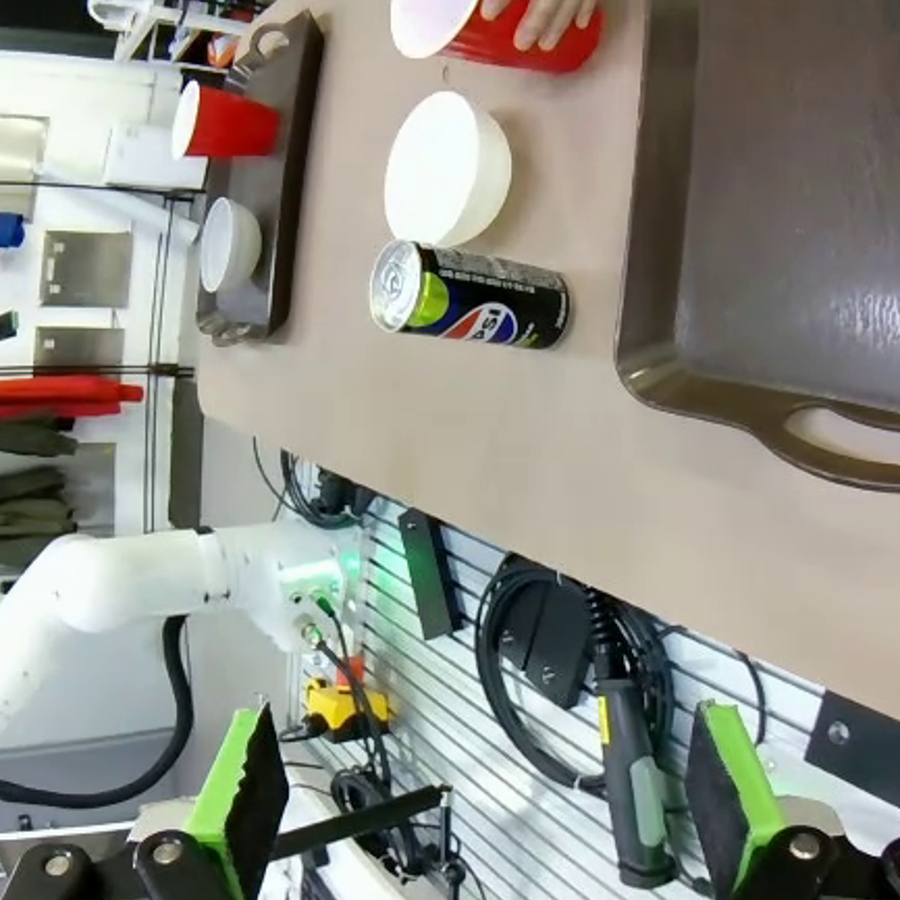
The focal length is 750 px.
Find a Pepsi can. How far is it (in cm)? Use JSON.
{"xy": [427, 292], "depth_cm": 38.8}
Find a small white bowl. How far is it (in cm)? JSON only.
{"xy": [450, 167], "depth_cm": 46.0}
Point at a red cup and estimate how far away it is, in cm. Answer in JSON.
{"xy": [219, 125], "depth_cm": 75.5}
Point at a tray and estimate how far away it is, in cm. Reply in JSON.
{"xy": [884, 192], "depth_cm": 28.2}
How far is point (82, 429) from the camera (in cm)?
371.7
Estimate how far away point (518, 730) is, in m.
0.73
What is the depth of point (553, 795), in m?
0.70
